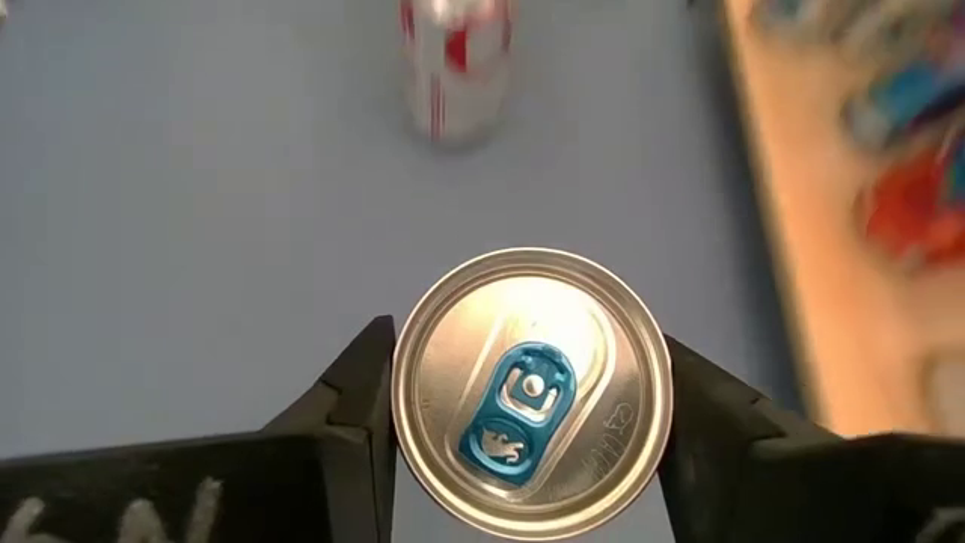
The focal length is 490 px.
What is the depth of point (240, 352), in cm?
27.4
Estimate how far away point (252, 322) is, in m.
0.280
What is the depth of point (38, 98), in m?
0.317
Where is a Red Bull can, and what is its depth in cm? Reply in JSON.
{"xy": [457, 30], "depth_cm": 24.1}
